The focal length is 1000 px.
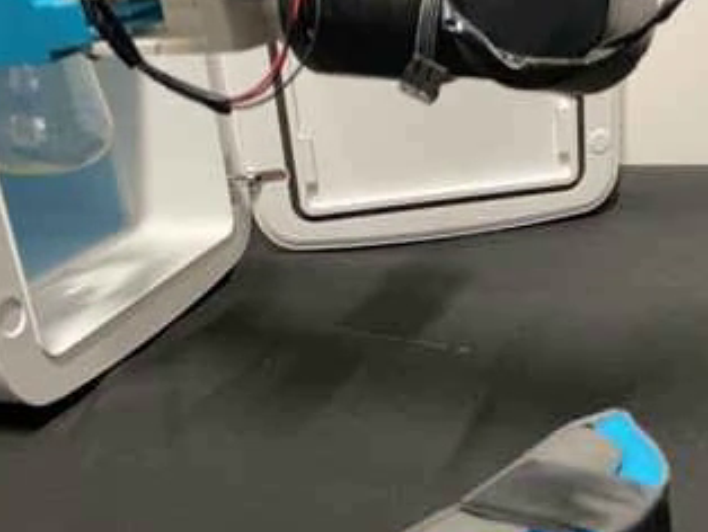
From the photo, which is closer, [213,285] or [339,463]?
[339,463]

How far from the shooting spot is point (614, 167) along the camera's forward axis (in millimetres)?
675

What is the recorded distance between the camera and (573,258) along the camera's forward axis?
61.2 centimetres

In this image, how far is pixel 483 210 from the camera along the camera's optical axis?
67.5 centimetres

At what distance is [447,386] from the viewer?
47.2 cm

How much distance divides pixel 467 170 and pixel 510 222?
45 millimetres

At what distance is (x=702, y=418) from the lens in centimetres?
41.3

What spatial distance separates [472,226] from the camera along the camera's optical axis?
67.7 cm

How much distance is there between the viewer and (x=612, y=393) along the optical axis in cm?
44.4

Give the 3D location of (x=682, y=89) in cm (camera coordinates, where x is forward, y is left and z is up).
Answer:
(74.7, -24.6, 13.3)

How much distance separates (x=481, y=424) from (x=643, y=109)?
1.354 ft

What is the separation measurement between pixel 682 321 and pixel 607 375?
0.236ft

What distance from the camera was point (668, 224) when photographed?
25.73 inches

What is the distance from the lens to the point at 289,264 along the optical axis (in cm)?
66.3

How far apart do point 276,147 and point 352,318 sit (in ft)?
0.49

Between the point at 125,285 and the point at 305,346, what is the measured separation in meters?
0.11

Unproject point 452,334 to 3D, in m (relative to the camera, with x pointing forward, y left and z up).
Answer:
(0.527, -0.051, -0.036)

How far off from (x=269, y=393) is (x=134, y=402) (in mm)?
65

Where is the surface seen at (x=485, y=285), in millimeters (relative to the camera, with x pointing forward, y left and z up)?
(589, -78, -11)
